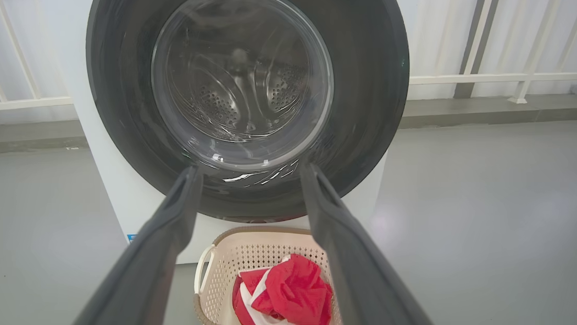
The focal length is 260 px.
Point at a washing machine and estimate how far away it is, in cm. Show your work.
Pixel: (231, 46)
Edge pixels: (75, 105), (403, 105)
Apparent size = 403 - 75 = 328 px
Actual size ≈ 53.8 cm
Distance = focal length · actual size / apparent size = 260 · 53.8 / 328 = 42.6 cm
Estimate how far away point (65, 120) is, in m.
1.330
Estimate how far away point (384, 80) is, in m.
0.379
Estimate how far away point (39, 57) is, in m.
1.127
